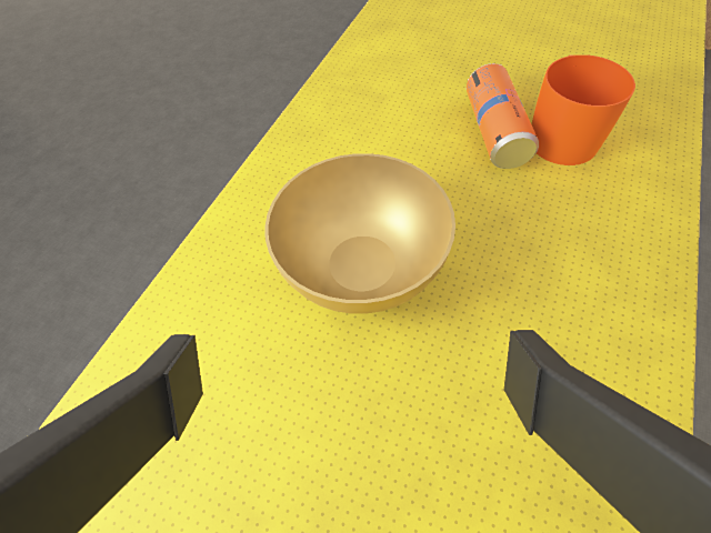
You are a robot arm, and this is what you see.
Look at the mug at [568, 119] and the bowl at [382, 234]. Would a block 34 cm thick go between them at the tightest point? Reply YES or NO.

NO.

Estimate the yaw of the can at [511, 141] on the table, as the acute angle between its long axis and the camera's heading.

0 deg.

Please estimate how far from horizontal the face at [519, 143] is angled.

89 deg.

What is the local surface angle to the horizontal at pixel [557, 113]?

88 deg.

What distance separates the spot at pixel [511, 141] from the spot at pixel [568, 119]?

6 cm.

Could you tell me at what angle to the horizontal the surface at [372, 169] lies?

78 deg.

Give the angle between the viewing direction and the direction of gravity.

33 deg.

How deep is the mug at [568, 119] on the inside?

8 cm.

